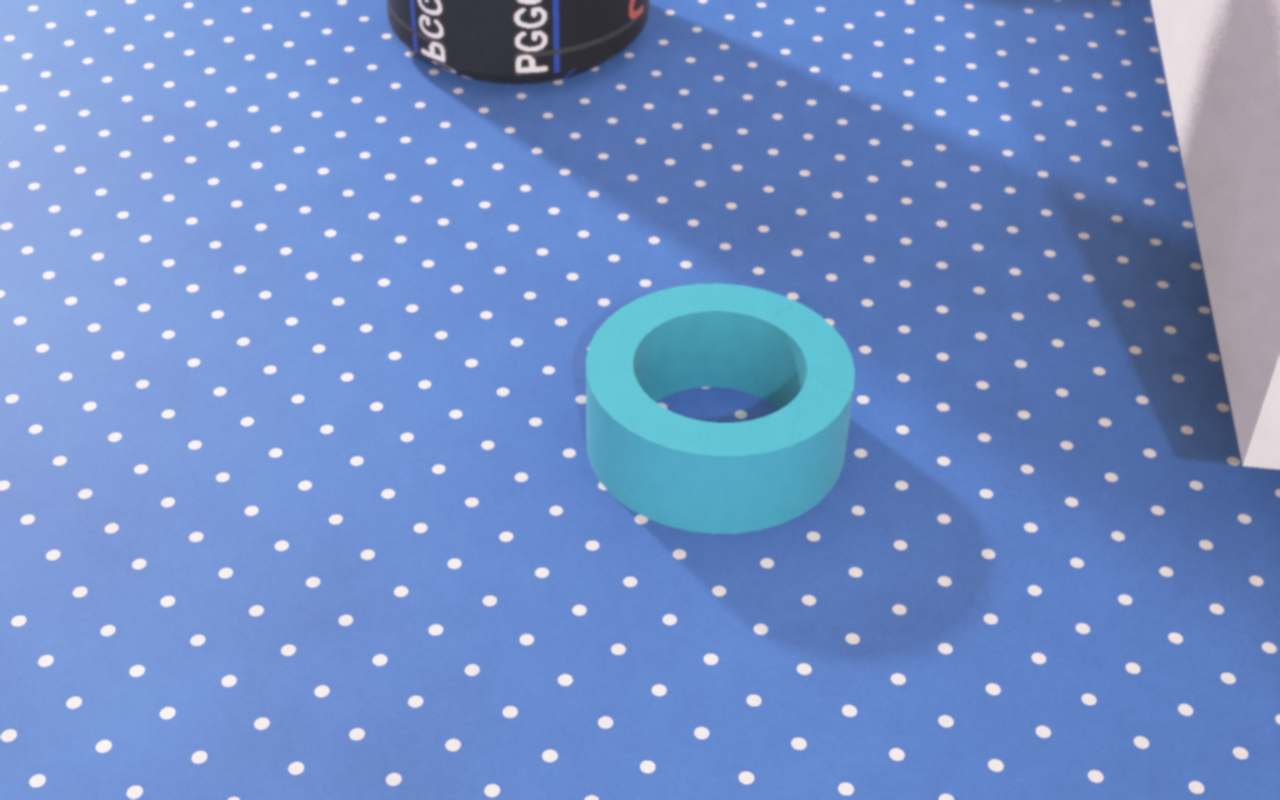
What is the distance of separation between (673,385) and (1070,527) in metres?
0.080

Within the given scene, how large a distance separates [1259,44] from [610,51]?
164 mm

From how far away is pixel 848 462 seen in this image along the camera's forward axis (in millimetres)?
331

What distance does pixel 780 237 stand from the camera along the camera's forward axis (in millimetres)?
385

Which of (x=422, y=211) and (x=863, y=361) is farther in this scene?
(x=422, y=211)

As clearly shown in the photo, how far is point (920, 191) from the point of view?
39.9 centimetres

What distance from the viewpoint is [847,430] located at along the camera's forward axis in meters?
0.325

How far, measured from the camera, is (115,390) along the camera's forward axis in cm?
34.3

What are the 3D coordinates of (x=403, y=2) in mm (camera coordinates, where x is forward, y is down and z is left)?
(425, -96, 57)

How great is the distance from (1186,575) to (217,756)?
0.168 meters

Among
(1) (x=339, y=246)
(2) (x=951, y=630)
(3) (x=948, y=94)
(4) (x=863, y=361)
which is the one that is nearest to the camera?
(2) (x=951, y=630)

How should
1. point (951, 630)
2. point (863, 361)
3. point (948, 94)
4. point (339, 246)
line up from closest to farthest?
point (951, 630)
point (863, 361)
point (339, 246)
point (948, 94)

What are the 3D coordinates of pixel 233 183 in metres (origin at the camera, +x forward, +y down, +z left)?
(0.397, -0.049, 0.092)

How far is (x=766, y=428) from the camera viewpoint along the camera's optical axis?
309 mm

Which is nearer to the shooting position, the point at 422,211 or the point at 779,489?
the point at 779,489

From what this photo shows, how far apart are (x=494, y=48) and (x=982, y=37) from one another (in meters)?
0.128

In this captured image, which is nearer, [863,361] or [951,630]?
[951,630]

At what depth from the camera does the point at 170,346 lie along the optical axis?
0.353 m

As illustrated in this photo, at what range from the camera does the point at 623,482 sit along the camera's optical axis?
1.042 ft

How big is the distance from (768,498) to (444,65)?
167 mm

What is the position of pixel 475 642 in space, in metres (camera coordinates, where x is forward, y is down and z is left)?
(0.296, 0.041, 0.028)

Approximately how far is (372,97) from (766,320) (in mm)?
142

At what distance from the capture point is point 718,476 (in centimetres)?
30.7
